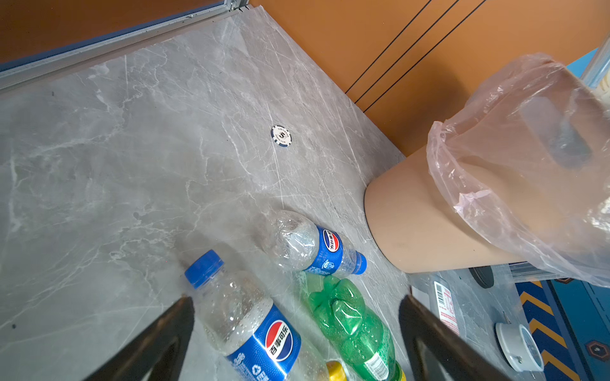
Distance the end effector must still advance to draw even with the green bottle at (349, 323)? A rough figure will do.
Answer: 3 in.
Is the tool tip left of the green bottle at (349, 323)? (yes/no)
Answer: yes
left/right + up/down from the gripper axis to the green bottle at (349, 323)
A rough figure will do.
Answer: 2 in right, 5 in down.
